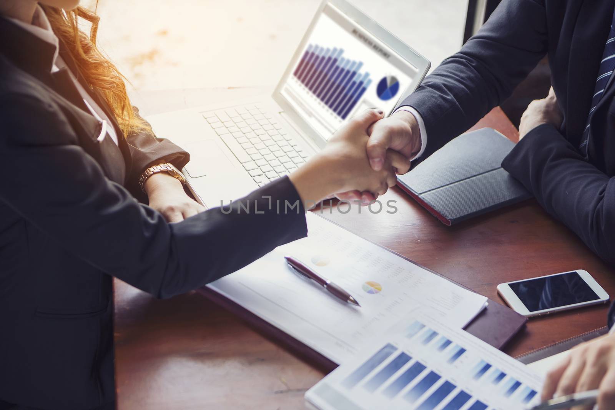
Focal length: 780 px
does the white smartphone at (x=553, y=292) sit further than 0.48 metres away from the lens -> Yes
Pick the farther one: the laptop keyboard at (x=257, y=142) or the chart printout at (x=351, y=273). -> The laptop keyboard
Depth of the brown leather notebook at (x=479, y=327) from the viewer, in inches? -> 37.3 inches
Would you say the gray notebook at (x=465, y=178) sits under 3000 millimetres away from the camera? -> Yes
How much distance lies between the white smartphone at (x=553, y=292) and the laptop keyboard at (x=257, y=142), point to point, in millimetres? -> 538 millimetres
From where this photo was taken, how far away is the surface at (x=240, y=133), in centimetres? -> 131.8 centimetres
